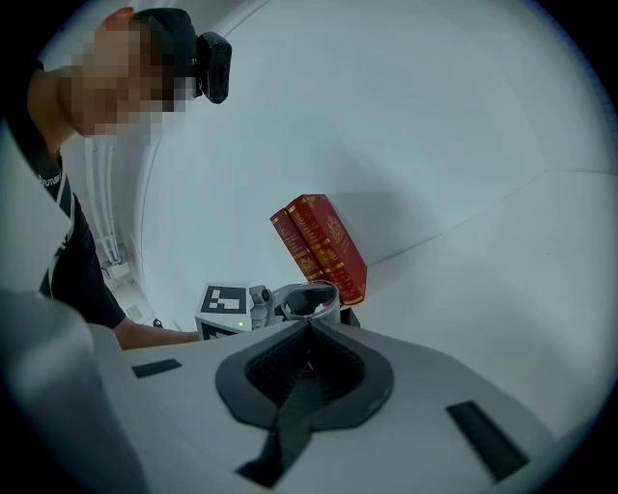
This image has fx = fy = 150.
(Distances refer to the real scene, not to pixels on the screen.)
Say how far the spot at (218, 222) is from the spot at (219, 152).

About 313 mm

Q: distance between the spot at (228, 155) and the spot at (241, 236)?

About 346 mm

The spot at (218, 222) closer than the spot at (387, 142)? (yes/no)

No

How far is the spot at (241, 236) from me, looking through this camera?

About 598 mm

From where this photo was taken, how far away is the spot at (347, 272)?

About 303 mm

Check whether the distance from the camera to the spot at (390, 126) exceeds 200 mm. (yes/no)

Yes

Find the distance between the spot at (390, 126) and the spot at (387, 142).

About 46 mm

